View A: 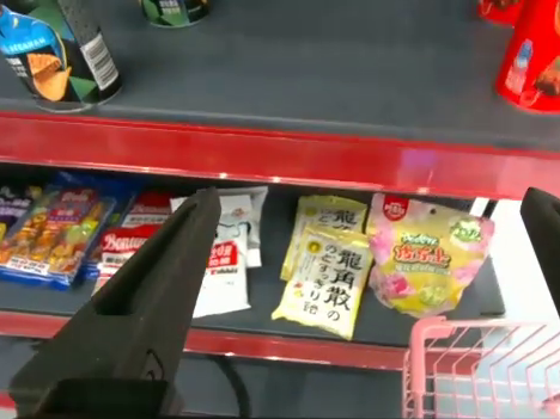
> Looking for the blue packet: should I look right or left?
left
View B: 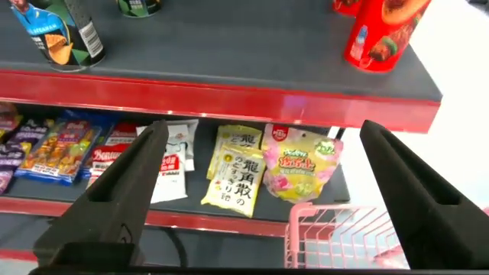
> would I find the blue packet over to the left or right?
left
